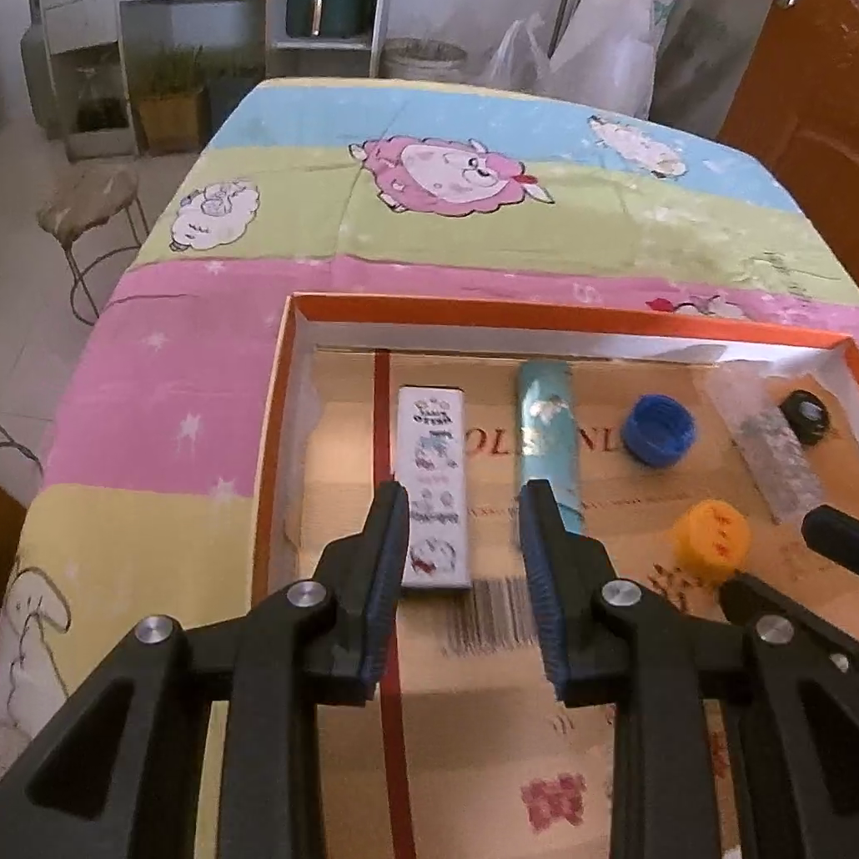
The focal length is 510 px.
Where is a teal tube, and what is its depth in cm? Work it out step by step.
Pixel: (546, 428)
Endpoints: (519, 448), (579, 445)
Span in pixels = sqrt((579 - 519)^2 + (448 - 445)^2) = 60 px
Physical span ≈ 2.2 cm
Distance = focal length * physical span / span in pixels = 510 * 2.2 / 60 = 18.7 cm
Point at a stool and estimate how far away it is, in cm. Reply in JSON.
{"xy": [90, 198], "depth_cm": 82.9}
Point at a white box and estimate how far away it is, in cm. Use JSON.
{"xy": [436, 490], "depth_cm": 16.6}
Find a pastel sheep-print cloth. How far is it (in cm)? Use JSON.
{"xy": [474, 198], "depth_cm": 30.7}
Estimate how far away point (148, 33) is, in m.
1.176
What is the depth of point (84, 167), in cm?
133.2
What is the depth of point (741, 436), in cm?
20.7
